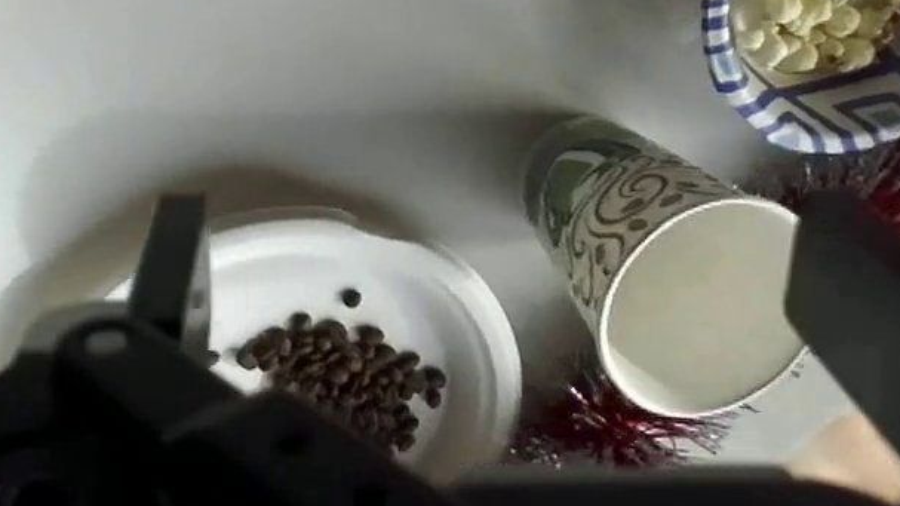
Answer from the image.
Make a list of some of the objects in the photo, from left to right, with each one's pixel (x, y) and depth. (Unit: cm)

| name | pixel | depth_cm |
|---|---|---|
| white plate | [427, 301] | 48.4 |
| patterned paper cup | [678, 275] | 42.3 |

